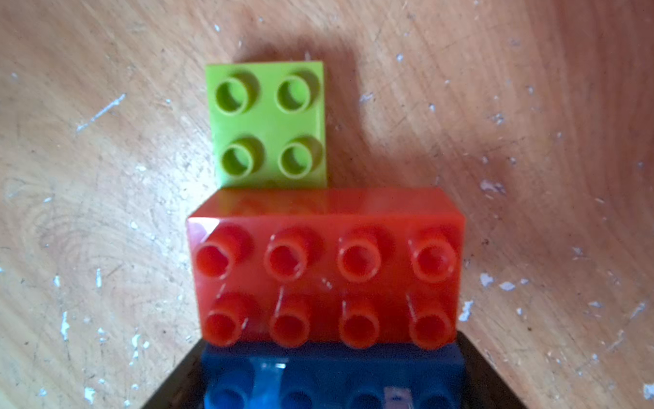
In camera coordinates, pixel <632, 2> has a depth of 88mm.
Looking at pixel <84, 346> and pixel <81, 11>, the one further back is pixel <84, 346>.
Pixel <69, 143> sits 113mm from the camera.
The distance from the camera to pixel <21, 91> is 108mm.
The camera is separated from pixel <97, 42> by 101mm.
